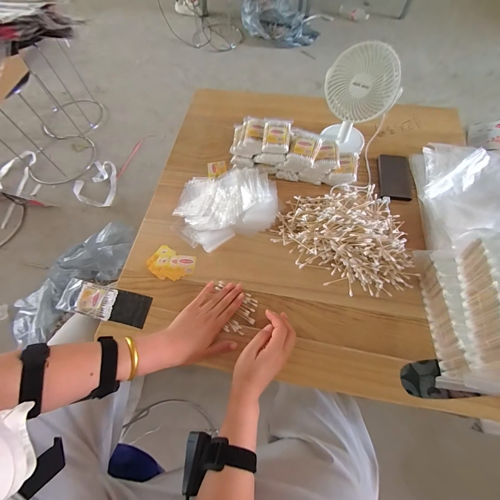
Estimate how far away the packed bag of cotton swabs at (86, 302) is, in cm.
50.1
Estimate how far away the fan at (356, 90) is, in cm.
57.2
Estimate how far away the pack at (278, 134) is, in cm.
54.8
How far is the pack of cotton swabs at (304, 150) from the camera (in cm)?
54.6
